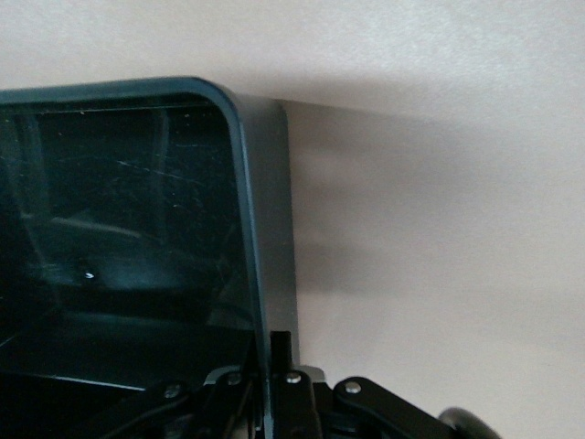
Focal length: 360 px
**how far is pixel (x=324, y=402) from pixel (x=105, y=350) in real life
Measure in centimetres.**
21.3

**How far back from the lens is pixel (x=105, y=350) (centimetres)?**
25.9

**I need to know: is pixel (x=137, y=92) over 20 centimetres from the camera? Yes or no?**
no

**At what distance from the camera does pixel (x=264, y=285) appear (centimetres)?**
12.1

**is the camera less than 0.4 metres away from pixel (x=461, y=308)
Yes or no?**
yes

